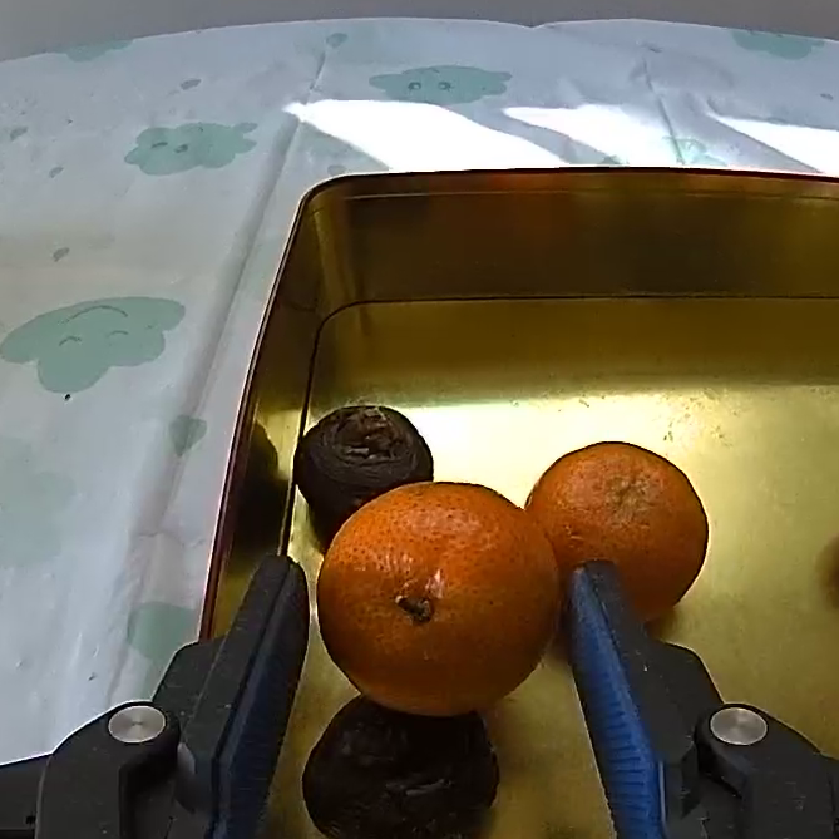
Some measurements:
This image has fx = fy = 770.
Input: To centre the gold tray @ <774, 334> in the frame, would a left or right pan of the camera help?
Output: right
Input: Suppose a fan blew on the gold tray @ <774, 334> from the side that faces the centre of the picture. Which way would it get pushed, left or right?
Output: right
